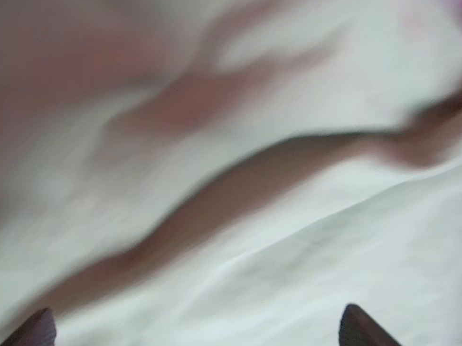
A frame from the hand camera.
**Fingertips: closer than 10 inches to the cloth at (176,58)? (yes/no)**
Yes.

